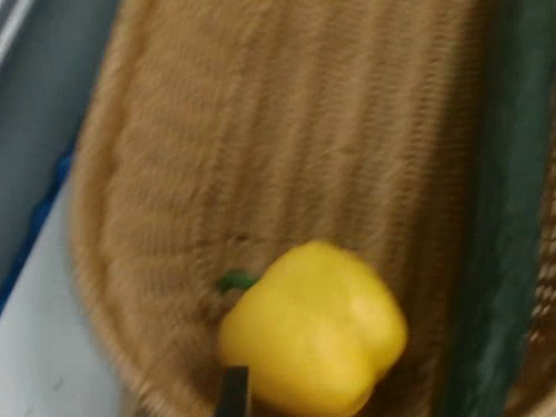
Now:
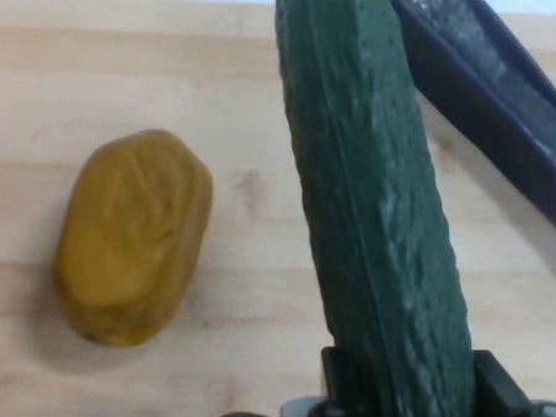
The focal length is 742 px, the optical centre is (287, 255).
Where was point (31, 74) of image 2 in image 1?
out of view
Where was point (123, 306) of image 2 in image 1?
out of view
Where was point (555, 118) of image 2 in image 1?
out of view
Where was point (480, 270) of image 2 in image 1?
out of view
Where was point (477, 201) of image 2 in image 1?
out of view
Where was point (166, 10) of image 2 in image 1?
out of view
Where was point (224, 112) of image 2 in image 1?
out of view
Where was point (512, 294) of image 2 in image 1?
out of view
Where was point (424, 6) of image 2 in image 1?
out of view
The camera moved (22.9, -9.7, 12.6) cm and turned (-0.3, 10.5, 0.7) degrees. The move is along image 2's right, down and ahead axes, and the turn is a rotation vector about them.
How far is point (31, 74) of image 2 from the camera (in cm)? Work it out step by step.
Same point in image 1: out of view, so can't triangulate
Estimated depth ≈ 34.9 cm
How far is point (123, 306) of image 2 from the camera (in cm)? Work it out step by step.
Same point in image 1: out of view, so can't triangulate
Estimated depth ≈ 27.4 cm
